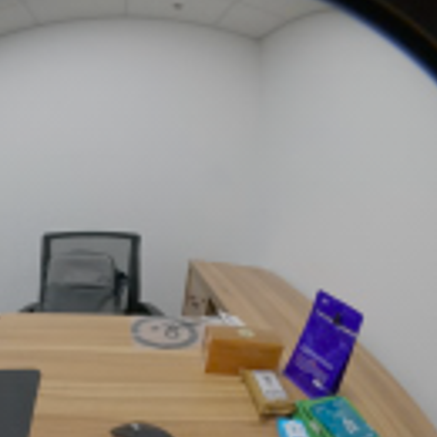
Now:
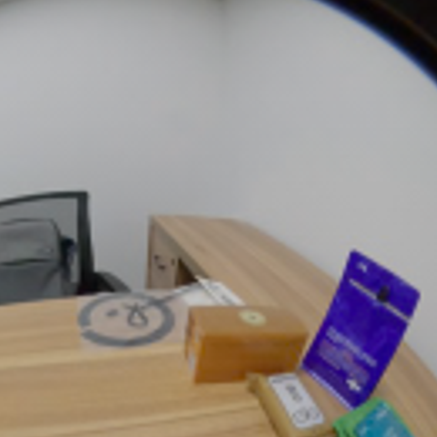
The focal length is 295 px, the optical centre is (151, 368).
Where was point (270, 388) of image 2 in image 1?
[253, 377]
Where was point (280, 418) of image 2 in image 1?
[256, 394]
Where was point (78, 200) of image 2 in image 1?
[132, 241]
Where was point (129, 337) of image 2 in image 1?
[165, 343]
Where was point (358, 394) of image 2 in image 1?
[321, 391]
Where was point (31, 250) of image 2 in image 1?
[92, 277]
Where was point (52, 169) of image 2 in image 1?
[107, 209]
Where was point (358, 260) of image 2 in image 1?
[322, 296]
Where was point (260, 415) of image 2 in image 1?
[246, 394]
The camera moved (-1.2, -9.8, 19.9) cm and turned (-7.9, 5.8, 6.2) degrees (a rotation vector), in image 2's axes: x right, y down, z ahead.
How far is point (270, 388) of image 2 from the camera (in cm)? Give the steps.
Same point in image 1: (253, 377)
Lens distortion: too large to triangulate
Depth by eye ≈ 32.9 cm
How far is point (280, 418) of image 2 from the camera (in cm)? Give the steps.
Same point in image 1: (256, 394)
Lens distortion: too large to triangulate
Depth by eye ≈ 30.2 cm
